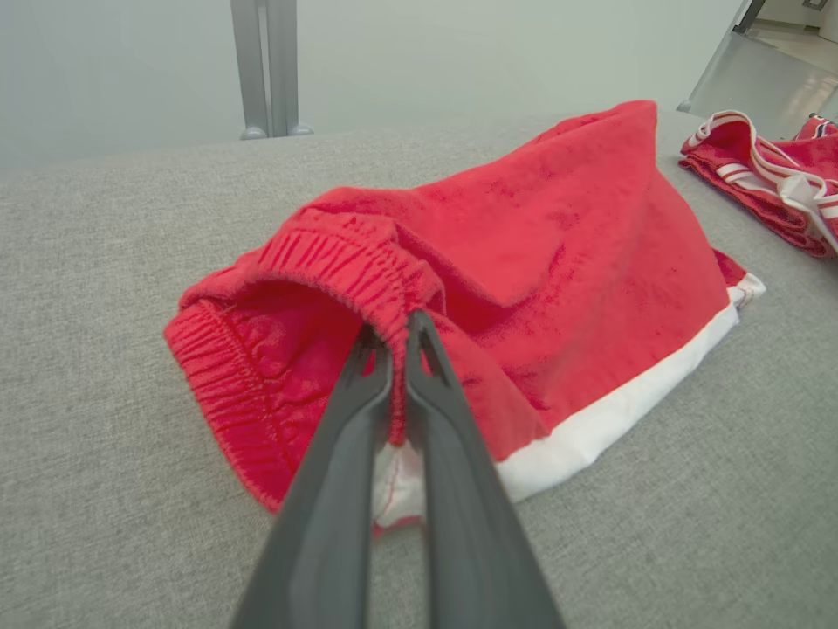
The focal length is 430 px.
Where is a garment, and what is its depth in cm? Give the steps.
Pixel: (568, 278)
Endpoints: (396, 190), (555, 483)
Size in the image = sqrt((555 - 396)**2 + (483 - 190)**2) = 333 px
True size ~ 12.5 cm
Depth = focal length * true size / size in the image = 430 * 12.5 / 333 = 16.1 cm
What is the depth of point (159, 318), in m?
0.192
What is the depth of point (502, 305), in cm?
15.1
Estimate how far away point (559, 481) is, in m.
0.163
